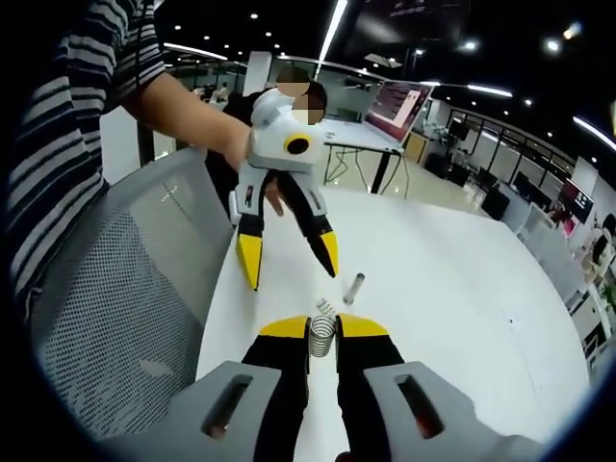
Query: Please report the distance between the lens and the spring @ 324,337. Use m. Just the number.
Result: 0.111
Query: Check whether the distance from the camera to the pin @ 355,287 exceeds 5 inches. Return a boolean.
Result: True
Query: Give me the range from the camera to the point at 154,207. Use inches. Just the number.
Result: 7.9
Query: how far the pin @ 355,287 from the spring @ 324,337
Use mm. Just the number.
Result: 157
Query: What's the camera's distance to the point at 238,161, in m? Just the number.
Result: 0.226
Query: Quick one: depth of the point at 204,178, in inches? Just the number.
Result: 11.8
